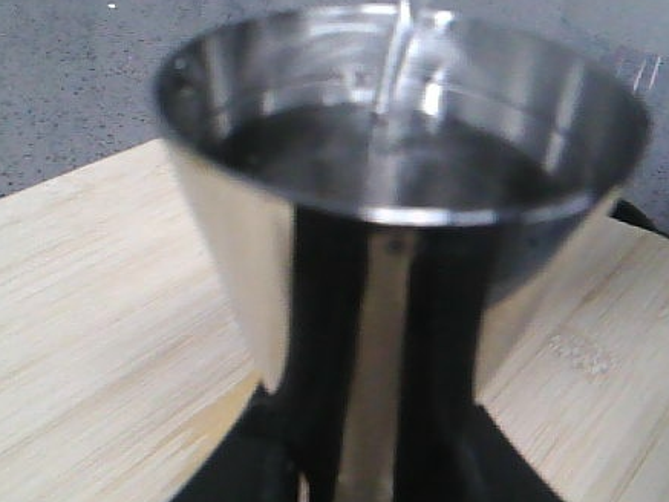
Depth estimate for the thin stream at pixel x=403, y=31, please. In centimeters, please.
Its depth is about 8.8 cm.
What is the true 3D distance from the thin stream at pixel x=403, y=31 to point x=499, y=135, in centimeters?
Approximately 1.9 cm.
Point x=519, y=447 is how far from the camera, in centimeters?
The camera is 21.0 cm from point x=519, y=447.
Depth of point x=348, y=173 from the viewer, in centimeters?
It's 9.0 cm away.
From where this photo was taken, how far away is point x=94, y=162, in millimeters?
It's 300 mm away.
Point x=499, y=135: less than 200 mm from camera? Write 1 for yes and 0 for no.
1
